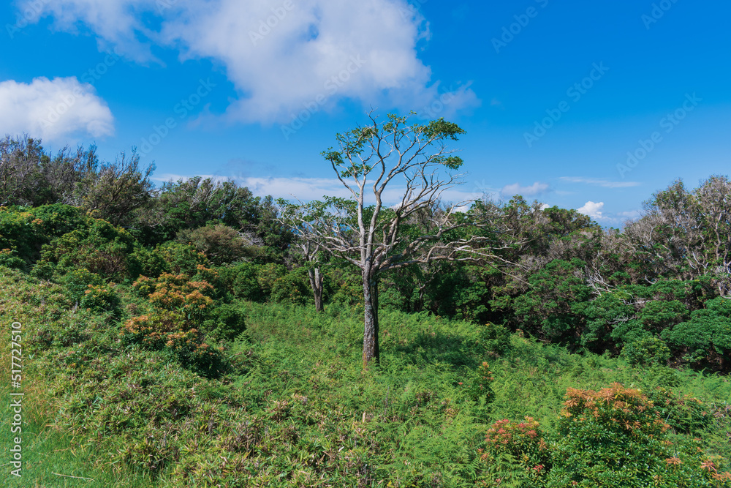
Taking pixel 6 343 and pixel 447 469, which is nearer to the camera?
pixel 447 469

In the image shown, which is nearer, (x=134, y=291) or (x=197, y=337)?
(x=197, y=337)

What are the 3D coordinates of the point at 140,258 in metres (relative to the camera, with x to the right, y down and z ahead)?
(-11.52, 0.75, 17.17)

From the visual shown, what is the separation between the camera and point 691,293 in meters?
15.6

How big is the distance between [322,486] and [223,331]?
8.82m

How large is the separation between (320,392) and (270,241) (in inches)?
1069

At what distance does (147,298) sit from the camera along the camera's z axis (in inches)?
536

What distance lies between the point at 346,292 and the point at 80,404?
1766cm

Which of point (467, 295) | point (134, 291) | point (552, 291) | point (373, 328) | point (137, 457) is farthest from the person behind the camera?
point (467, 295)

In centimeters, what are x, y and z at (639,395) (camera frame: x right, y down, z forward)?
(471, 260, 575)

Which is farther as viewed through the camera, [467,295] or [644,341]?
[467,295]

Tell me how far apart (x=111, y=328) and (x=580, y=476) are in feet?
36.0

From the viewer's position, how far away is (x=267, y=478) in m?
4.51

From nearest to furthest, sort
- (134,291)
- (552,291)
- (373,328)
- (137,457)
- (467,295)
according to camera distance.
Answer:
(137,457), (373,328), (134,291), (552,291), (467,295)

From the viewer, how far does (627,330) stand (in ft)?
49.8

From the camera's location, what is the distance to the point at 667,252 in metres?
17.8

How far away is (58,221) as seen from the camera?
54.5 feet

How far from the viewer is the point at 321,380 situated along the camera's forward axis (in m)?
9.10

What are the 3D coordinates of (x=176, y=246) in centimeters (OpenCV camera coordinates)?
(-1318, 15, 2338)

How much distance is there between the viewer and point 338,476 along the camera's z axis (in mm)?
4836

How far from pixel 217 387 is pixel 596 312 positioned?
16.8 m

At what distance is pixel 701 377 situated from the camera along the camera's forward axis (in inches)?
438

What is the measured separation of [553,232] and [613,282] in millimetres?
6152
